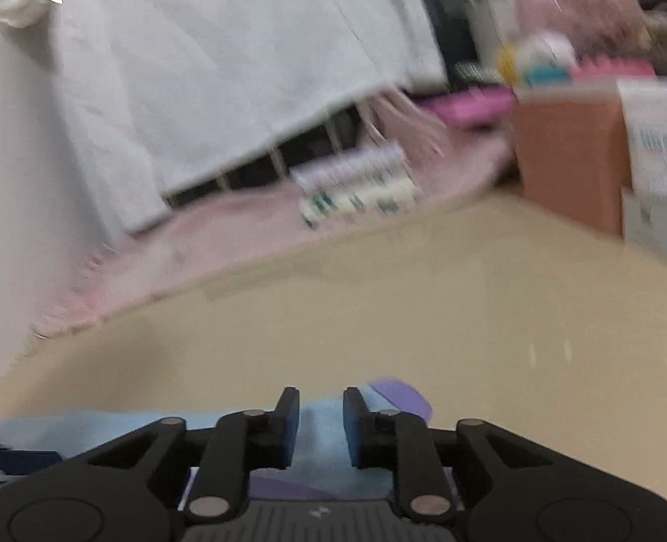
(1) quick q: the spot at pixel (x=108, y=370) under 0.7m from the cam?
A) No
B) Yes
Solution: B) Yes
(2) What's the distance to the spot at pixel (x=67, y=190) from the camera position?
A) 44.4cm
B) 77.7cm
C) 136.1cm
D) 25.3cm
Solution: B) 77.7cm
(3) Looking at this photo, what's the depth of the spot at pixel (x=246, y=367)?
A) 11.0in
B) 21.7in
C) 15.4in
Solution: A) 11.0in
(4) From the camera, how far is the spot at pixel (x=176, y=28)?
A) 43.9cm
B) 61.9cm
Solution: B) 61.9cm
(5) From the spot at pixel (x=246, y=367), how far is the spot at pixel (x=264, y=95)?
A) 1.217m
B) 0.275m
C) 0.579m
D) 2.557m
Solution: C) 0.579m
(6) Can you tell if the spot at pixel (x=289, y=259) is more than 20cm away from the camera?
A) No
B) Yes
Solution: B) Yes
